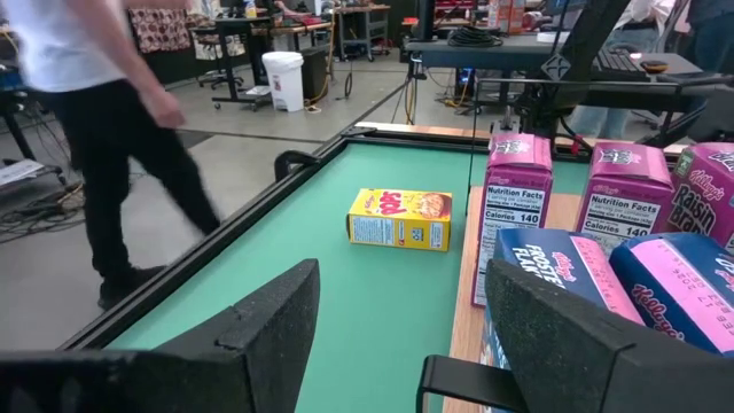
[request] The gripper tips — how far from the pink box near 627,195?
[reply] 17.4 centimetres
